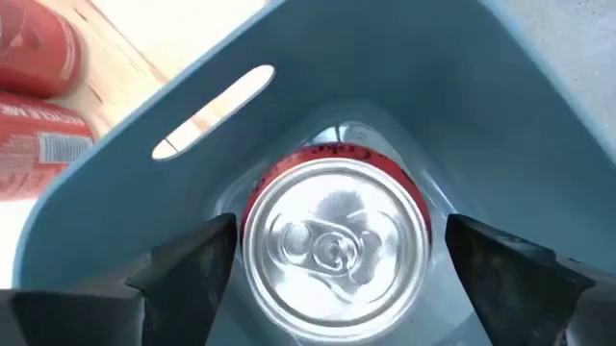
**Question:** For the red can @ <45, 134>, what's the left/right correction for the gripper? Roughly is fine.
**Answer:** To line the gripper up with the red can @ <45, 134>, it needs to move 167 millimetres to the left.

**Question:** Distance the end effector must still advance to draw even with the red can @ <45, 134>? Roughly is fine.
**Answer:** The forward distance from the fingertips along the gripper's axis to the red can @ <45, 134> is 81 millimetres.

